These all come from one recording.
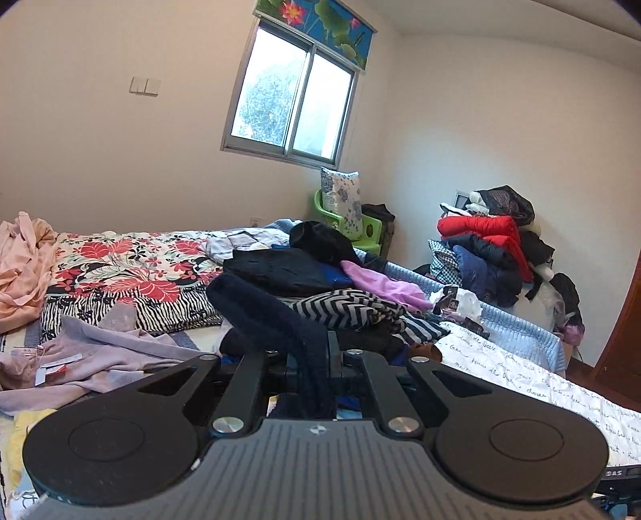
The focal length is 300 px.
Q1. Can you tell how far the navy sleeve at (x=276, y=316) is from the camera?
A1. 11 cm

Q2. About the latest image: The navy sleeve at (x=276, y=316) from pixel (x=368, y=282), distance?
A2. 89 cm

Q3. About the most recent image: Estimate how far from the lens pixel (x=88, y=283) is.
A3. 58 cm

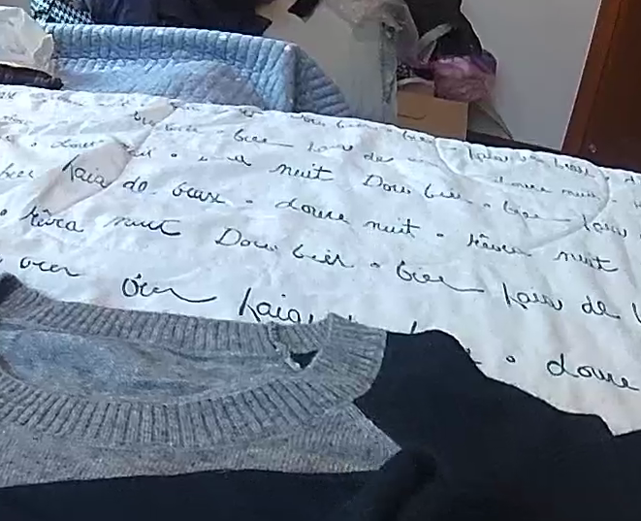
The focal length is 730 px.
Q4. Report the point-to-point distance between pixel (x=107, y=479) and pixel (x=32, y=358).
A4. 9 cm

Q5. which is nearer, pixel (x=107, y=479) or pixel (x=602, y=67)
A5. pixel (x=107, y=479)

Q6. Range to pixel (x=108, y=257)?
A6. 39 cm

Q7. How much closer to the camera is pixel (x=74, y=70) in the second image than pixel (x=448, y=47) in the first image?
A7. 118 cm

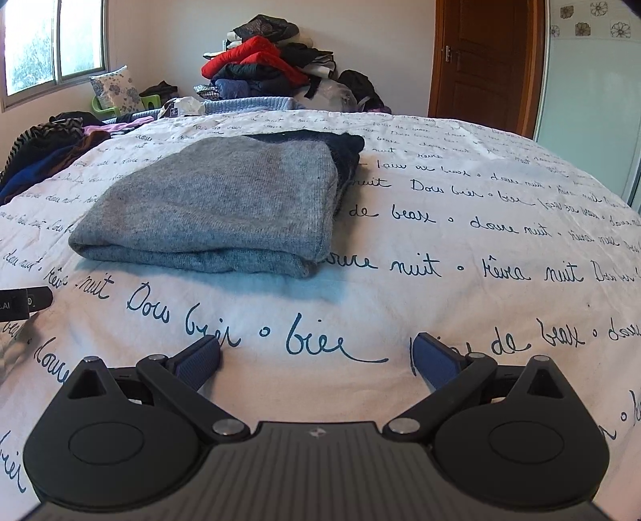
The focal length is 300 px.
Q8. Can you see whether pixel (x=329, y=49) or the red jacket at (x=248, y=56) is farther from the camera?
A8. pixel (x=329, y=49)

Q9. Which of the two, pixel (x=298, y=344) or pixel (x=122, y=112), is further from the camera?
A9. pixel (x=122, y=112)

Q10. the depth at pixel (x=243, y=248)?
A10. 17 cm

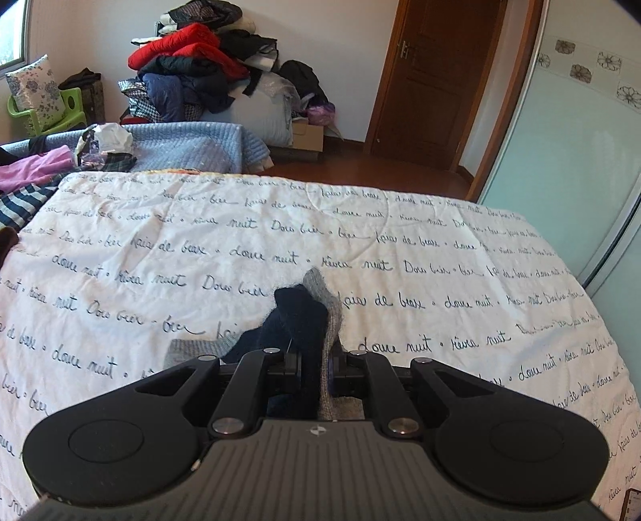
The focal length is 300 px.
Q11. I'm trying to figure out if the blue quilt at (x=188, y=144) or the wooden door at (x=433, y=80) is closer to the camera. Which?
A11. the blue quilt

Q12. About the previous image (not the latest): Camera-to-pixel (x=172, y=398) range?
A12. 6 cm

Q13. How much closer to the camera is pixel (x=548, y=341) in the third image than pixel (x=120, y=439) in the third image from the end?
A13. 13 cm

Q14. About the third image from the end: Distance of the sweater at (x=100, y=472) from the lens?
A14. 24 cm

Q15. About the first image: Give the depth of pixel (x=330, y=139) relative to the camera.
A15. 240 cm

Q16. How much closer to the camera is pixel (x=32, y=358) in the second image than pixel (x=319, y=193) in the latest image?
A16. 25 cm

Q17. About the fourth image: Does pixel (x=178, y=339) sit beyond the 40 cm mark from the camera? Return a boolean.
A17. false

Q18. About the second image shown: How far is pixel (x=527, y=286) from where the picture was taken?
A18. 42 cm

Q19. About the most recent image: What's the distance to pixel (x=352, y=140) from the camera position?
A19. 227 cm

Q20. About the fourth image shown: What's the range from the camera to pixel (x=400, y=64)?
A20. 180 cm

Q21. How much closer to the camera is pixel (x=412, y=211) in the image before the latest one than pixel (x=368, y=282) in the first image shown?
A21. 73 cm

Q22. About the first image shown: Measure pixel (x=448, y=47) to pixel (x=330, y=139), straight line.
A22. 162 cm

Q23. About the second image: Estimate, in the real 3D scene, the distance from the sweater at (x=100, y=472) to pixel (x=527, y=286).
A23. 28 cm

